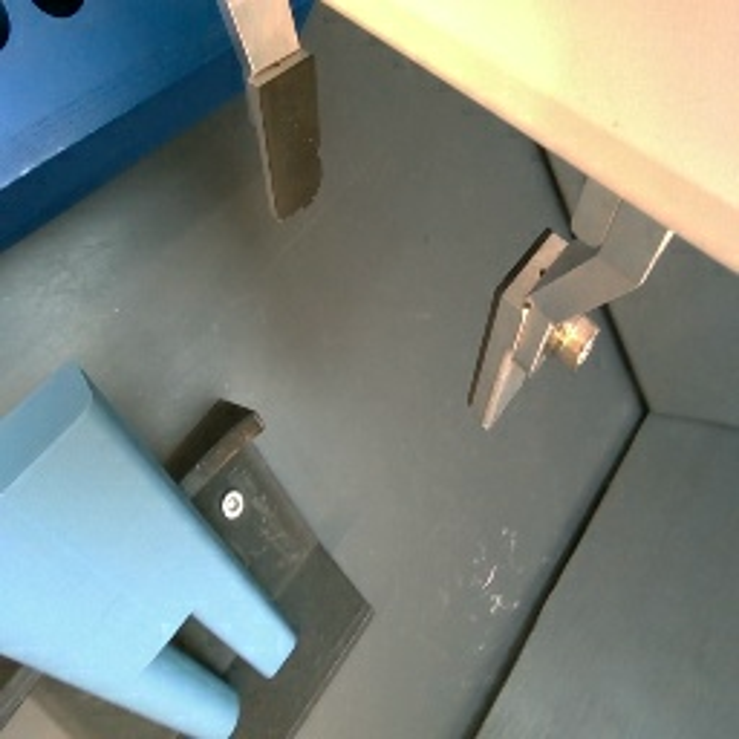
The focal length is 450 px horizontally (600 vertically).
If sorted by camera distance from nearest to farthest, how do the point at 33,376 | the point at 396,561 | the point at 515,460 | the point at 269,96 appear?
1. the point at 269,96
2. the point at 33,376
3. the point at 396,561
4. the point at 515,460

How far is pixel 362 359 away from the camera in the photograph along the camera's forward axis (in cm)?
26.0

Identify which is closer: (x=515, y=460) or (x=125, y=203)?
(x=125, y=203)

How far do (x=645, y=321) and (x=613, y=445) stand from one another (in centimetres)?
7.6

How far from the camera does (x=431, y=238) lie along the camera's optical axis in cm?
28.1

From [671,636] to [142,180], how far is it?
14.83 inches

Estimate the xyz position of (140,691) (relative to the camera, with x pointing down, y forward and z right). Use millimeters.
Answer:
(83, 154, -76)

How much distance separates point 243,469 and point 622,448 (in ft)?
0.99

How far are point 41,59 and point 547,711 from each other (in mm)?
359

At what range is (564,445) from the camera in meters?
0.33

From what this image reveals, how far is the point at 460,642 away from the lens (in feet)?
0.95

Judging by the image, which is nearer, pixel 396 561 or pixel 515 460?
pixel 396 561

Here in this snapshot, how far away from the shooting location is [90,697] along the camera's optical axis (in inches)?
7.64

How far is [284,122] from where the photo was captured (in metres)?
0.14

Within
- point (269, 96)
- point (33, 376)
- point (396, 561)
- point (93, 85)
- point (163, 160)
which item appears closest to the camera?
point (269, 96)

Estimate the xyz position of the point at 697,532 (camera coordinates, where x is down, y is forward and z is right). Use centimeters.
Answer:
(8.8, 32.0, 24.1)

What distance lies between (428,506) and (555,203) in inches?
7.54

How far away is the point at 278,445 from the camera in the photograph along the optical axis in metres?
0.24

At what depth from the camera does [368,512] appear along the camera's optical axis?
26.2 centimetres

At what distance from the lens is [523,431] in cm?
31.5

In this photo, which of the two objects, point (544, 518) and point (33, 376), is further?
point (544, 518)

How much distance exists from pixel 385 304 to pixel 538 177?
0.14 m

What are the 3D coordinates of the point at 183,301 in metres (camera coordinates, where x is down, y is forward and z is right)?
(-0.025, 0.218, -0.086)
